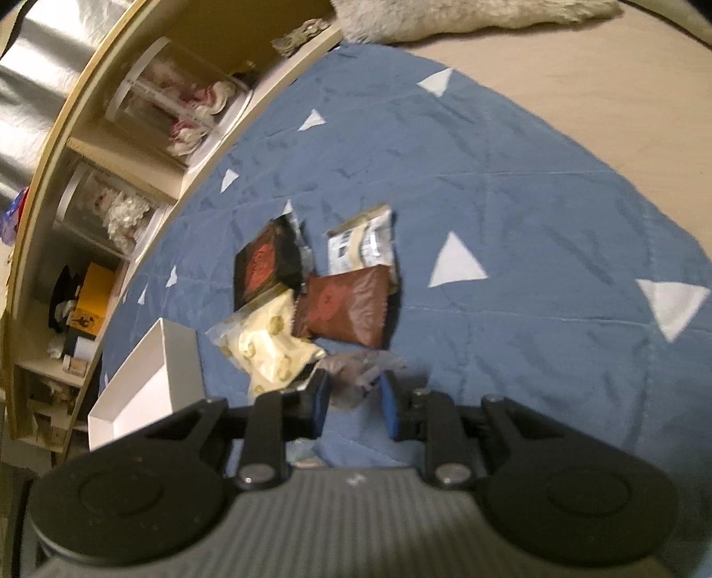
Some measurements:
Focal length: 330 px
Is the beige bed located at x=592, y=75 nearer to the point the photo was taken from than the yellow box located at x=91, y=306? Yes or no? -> Yes.
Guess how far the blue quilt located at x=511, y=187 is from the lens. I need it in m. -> Depth: 0.191 meters.
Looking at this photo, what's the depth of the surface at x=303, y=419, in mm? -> About 93 millimeters from the camera.
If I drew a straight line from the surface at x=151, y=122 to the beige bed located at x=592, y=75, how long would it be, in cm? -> About 66.7 centimeters, straight-line.
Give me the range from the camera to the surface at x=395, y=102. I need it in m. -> That's 0.273 meters.
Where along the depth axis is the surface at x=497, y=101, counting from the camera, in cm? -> That's 20.9 centimeters.
